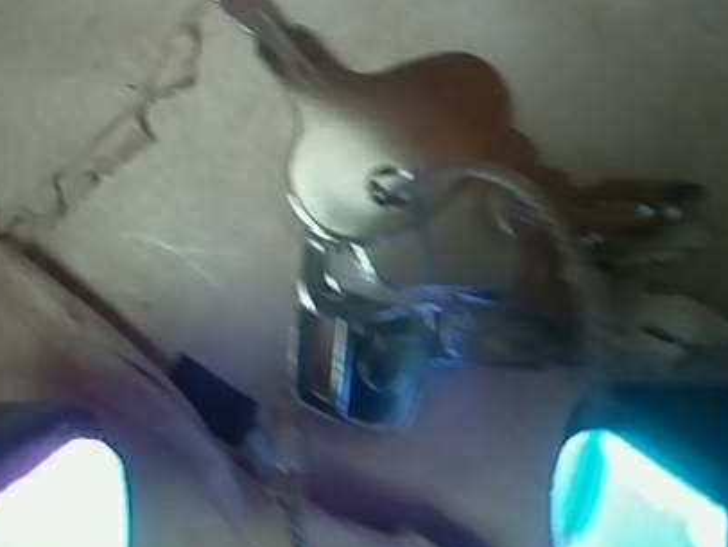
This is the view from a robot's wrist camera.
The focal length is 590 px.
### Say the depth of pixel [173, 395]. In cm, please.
8.2 cm

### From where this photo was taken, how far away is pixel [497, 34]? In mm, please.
80 mm

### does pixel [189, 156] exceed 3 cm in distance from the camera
Yes

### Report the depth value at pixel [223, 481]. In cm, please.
8.5 cm

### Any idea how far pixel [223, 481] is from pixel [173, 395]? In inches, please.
0.6 in

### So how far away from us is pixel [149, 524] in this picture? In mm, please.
86 mm

